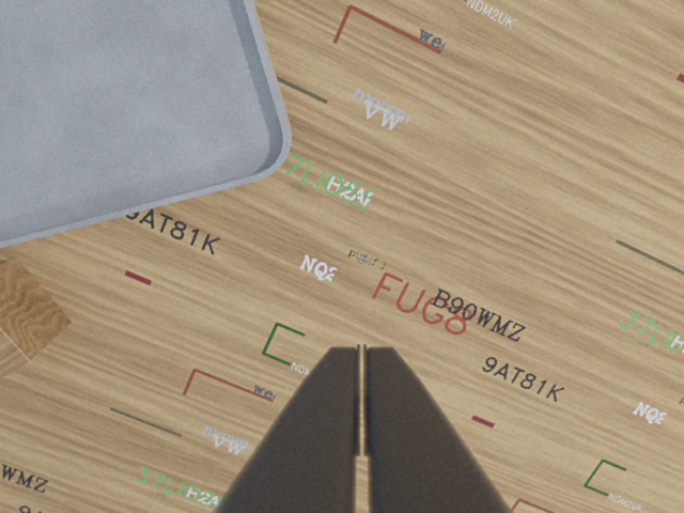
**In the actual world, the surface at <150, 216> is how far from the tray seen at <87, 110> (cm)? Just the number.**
7.0

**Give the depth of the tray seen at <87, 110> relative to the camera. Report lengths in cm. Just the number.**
36.0

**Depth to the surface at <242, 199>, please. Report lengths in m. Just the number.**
0.376

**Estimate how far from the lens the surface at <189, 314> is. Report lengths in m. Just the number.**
0.401

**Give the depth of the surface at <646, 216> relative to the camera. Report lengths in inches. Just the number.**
14.6

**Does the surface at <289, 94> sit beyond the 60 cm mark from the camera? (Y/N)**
N

